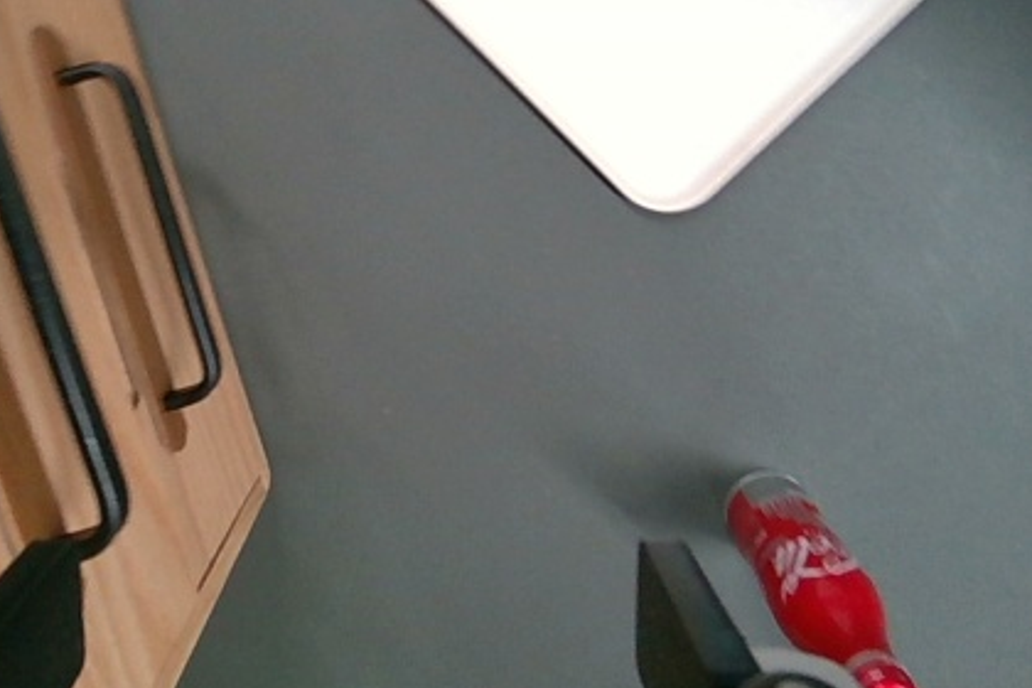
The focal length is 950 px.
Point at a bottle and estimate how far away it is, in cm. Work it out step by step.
Position in the image: (824, 600)
Edge pixels: (783, 631), (869, 578)
Apparent span = sqrt((869 - 783)^2 + (631 - 578)^2) = 101 px
Actual span ≈ 5.0 cm
Distance = focal length * actual span / apparent span = 950 * 5.0 / 101 = 47.0 cm
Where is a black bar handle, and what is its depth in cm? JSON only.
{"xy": [180, 399], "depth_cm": 45.2}
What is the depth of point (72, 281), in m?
0.389
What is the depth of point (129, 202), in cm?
47.9
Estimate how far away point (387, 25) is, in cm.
54.9
